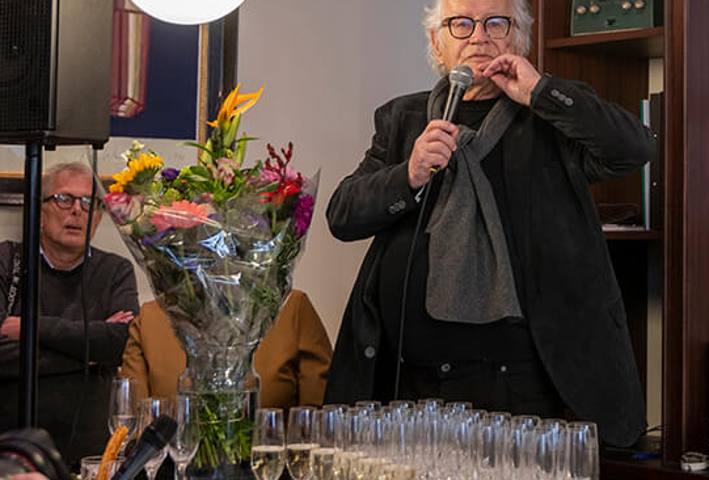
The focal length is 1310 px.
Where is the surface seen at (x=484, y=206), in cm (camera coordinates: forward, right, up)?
(305, 30, 8)

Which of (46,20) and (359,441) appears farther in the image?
(46,20)

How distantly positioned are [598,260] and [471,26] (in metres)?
0.64

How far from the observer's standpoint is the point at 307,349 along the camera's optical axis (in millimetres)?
3393

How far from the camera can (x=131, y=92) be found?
13.6 ft

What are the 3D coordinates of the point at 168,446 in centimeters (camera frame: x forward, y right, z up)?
(228, -32, -35)

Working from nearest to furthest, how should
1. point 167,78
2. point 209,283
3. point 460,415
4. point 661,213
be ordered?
point 460,415 < point 209,283 < point 661,213 < point 167,78

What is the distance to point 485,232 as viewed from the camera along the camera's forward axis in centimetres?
306

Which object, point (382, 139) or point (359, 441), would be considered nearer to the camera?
point (359, 441)

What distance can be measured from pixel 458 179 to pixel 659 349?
0.99 metres

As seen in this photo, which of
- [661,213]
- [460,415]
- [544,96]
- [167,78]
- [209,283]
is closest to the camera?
[460,415]

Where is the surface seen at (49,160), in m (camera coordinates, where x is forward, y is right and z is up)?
(4.14, -0.96, 0.25)

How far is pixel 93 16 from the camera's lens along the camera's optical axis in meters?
2.83

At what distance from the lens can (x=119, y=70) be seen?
13.5ft

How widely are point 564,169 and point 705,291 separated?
57 cm

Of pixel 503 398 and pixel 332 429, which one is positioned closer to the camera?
pixel 332 429

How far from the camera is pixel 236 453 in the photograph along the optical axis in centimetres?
244

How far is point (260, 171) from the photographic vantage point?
2.45 m

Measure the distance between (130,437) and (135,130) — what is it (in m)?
1.94

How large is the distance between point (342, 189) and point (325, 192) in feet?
4.09

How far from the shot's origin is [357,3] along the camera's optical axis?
4.44 metres

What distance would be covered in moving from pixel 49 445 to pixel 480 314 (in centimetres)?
172

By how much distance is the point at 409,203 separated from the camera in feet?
9.86
